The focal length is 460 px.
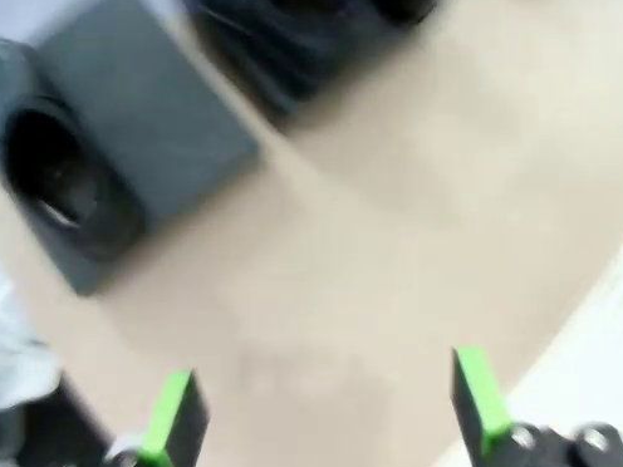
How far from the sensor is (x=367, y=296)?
0.423 m

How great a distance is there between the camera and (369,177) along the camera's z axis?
45.3 centimetres

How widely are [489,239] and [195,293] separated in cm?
29.5

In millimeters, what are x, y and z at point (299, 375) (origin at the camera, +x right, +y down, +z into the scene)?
(-11, 131, 407)

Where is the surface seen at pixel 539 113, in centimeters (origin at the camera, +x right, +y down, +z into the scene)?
(26.1, -13.9, 46.7)

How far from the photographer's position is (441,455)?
0.384m

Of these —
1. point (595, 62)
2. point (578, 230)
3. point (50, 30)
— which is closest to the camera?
point (50, 30)

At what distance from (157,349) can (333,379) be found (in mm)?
171

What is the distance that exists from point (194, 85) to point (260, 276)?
0.623 ft

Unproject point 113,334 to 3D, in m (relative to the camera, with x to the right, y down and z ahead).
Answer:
(-0.198, 0.100, 0.418)

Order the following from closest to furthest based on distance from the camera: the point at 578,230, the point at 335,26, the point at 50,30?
1. the point at 335,26
2. the point at 50,30
3. the point at 578,230

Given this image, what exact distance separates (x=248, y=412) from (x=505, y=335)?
0.845ft

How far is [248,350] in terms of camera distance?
41.3 centimetres

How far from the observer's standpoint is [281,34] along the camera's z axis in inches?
12.88

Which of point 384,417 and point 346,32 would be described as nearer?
point 346,32

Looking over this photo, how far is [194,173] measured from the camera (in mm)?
389

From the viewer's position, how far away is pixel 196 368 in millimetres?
410

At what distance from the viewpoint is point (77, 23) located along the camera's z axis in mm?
387

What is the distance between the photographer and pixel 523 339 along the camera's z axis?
407 millimetres

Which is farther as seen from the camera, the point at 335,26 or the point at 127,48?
the point at 127,48

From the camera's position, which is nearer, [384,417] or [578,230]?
[384,417]

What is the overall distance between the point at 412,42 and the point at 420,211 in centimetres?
21.0

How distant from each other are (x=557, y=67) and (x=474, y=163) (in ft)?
0.630
